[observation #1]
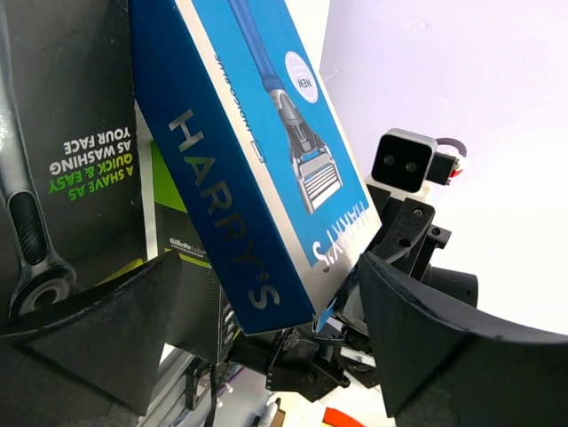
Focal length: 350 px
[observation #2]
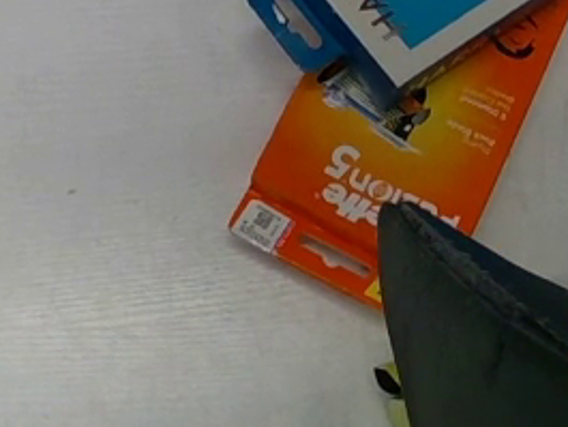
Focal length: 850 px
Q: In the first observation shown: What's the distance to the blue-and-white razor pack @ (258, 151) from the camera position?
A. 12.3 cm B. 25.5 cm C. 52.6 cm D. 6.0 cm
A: A
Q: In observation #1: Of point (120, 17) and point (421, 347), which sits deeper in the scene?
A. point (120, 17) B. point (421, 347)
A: A
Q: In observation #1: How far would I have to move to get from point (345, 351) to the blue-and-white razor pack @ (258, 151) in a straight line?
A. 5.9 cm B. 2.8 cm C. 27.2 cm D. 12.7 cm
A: C
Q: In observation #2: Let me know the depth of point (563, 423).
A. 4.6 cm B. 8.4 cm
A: B
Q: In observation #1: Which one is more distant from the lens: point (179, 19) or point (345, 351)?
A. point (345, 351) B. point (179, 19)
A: A
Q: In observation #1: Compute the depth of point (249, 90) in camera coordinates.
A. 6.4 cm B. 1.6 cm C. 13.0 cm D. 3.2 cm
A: C
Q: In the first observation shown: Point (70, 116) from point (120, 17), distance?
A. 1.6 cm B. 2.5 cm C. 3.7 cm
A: C
